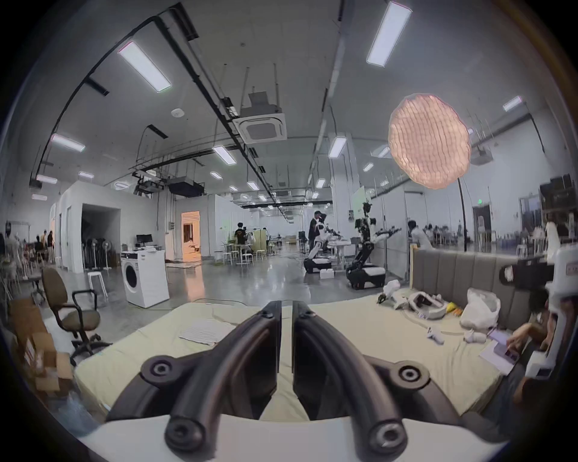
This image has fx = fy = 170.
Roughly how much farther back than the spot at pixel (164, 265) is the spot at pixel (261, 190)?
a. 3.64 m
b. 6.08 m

b

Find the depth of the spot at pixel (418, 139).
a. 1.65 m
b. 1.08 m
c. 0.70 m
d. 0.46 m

b

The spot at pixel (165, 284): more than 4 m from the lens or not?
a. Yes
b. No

b

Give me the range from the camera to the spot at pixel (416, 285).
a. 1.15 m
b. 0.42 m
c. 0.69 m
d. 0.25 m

a

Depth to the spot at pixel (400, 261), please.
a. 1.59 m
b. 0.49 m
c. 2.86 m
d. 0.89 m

c

